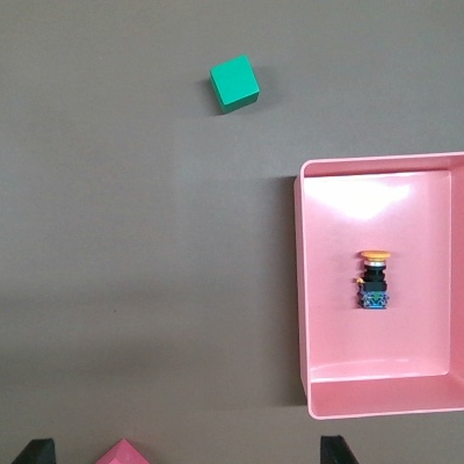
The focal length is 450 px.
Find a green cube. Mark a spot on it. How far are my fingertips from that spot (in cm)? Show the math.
Where the fingertips would meet: at (189, 443), depth ≈ 16.4 cm
Green cube: at (232, 78), depth ≈ 56.2 cm
Forward = object depth − fingertip depth = 56.2 − 16.4 = 39.8 cm
Right of the fingertips ≈ 2.8 cm
Down from the fingertips ≈ -31.4 cm
Distance = √(forward² + right² + down²) = √(39.8² + 2.8² + (-31.4)²) = 50.8 cm
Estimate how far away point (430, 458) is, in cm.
68.0
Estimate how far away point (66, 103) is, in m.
0.606
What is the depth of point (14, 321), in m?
0.649
